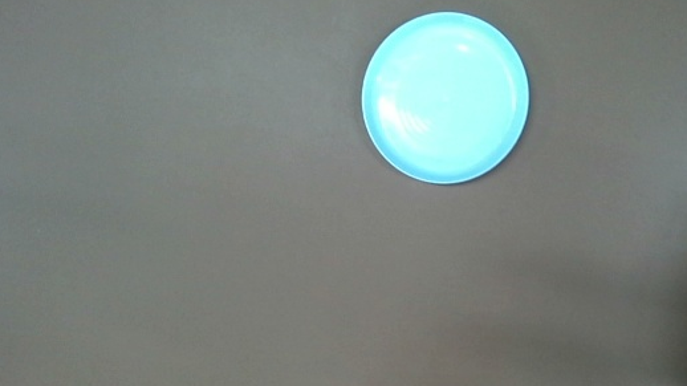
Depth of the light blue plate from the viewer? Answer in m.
About 0.577 m.
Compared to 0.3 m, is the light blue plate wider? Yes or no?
No.
